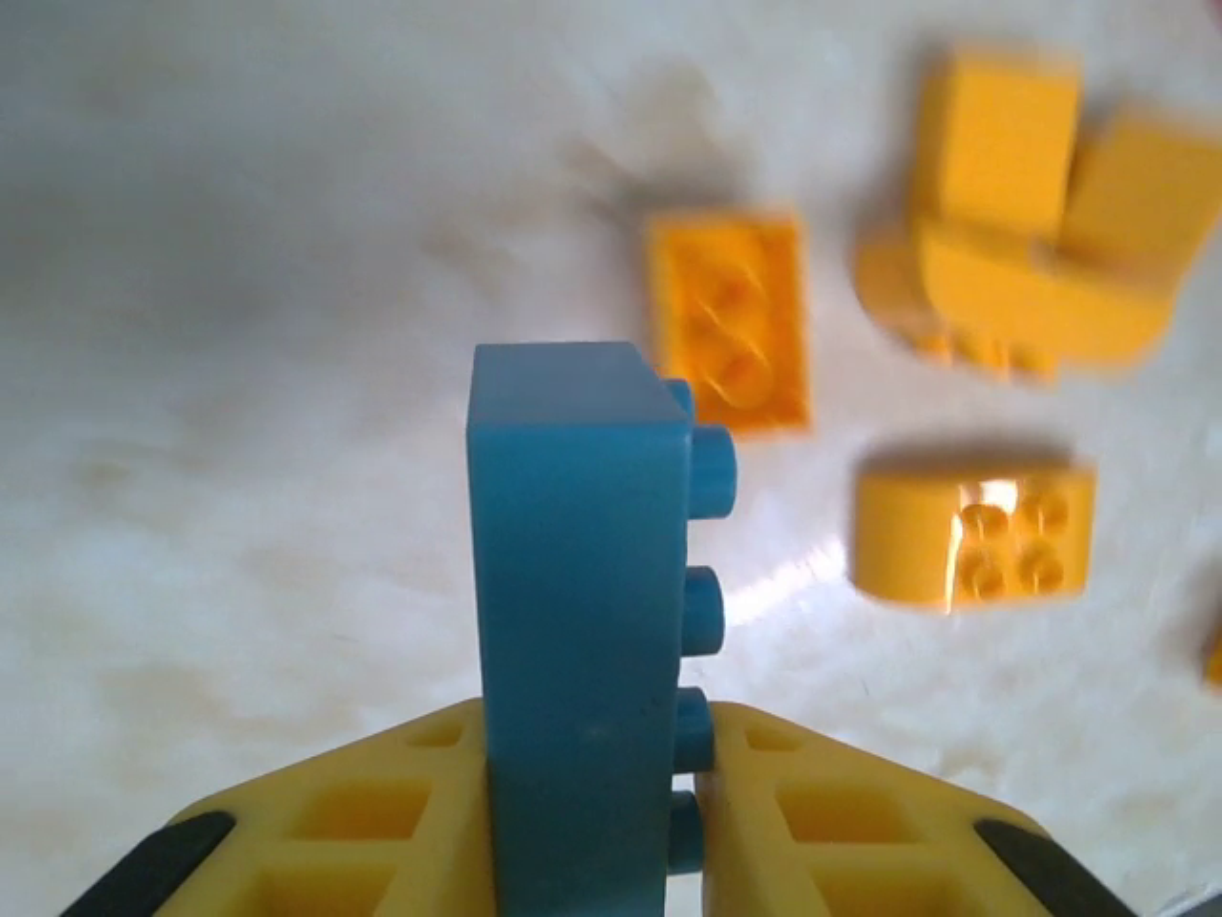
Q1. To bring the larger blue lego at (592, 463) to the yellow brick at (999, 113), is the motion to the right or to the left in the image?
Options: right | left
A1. right

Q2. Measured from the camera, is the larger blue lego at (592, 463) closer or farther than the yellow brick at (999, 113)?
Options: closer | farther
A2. closer

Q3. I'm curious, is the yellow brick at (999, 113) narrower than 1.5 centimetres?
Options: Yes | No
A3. No

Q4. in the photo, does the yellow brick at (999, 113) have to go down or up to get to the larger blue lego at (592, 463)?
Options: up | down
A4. down

